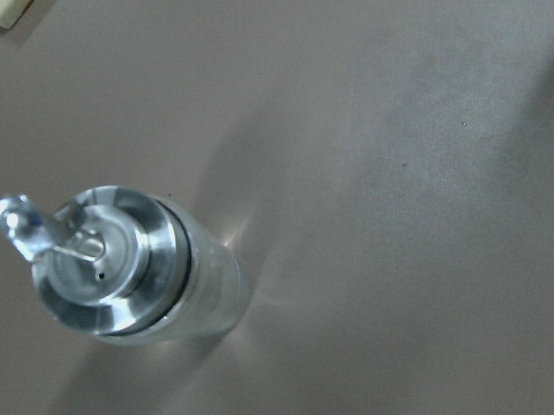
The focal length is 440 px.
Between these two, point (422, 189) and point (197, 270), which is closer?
point (197, 270)

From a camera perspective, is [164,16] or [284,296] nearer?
[284,296]

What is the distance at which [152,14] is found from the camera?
0.366 meters

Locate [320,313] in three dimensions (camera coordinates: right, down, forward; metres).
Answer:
(0.029, 0.072, 0.301)

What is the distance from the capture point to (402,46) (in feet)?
1.119

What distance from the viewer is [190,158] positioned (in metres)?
0.334

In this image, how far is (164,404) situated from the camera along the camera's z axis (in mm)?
296

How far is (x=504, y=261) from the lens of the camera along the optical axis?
11.76 inches

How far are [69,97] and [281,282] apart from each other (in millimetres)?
226

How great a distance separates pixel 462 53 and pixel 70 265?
0.315 m

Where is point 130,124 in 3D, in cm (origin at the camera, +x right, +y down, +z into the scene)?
(-11.5, -6.5, 34.5)

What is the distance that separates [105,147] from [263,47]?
0.484 feet

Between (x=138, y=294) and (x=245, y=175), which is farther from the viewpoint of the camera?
(x=245, y=175)

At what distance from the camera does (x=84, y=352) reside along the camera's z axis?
12.12 inches

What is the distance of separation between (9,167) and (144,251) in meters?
0.263

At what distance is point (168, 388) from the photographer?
0.976 ft

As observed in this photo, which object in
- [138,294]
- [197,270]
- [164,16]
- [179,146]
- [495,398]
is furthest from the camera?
[164,16]

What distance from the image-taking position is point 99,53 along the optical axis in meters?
0.362

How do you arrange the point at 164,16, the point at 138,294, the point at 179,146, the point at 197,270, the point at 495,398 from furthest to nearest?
the point at 164,16 > the point at 179,146 > the point at 495,398 > the point at 197,270 > the point at 138,294

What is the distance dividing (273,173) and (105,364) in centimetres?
17.8

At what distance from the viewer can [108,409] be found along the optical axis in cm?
29.8

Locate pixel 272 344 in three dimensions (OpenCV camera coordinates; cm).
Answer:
(-0.3, 9.2, 29.9)

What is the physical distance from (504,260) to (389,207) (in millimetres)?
84
